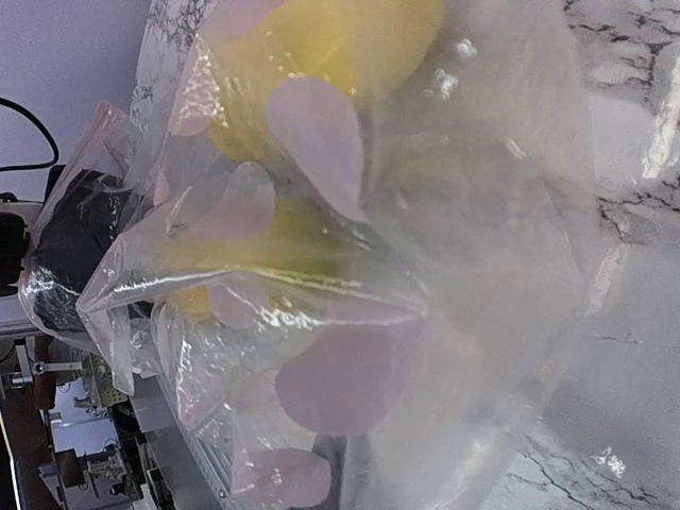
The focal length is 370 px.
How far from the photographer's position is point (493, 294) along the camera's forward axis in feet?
0.343

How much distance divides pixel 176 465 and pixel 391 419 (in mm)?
520

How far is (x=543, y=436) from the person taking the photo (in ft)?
0.298

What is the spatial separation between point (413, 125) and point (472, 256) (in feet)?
0.163

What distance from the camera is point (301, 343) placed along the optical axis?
15.0 centimetres

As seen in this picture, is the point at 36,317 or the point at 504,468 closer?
the point at 504,468

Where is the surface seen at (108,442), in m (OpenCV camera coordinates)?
(-2.183, 1.871, 2.804)

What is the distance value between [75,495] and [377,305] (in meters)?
3.419

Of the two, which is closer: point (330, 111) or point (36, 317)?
point (330, 111)

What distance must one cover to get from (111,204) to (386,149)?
149 millimetres

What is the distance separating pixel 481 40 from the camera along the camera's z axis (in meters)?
0.097

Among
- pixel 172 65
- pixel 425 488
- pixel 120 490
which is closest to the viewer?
pixel 425 488

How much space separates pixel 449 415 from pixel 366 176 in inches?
3.71

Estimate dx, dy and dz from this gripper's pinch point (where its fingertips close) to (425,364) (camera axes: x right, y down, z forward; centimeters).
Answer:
(3.3, -1.1, 3.2)

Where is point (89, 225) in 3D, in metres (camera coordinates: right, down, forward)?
(-0.135, -0.015, 0.174)

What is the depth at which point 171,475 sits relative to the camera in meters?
0.541

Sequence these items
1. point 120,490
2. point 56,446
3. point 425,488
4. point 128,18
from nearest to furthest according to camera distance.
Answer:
point 425,488
point 128,18
point 120,490
point 56,446

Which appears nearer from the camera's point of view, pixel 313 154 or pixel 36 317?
pixel 313 154

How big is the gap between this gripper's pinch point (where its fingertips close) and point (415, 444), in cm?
5.4

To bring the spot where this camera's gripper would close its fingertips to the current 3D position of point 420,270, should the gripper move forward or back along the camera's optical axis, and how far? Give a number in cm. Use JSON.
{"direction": "forward", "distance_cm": 3.1}

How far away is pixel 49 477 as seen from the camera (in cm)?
209.0

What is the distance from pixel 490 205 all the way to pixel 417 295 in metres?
0.042

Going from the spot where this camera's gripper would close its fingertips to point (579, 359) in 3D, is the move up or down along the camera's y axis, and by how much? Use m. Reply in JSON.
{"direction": "up", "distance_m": 0.022}

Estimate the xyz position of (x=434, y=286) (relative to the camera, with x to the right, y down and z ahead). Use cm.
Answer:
(3.5, 1.2, 12.1)

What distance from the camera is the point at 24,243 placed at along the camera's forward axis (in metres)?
0.179

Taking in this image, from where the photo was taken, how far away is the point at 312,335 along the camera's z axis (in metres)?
0.146

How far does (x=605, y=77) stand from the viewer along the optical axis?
71 mm
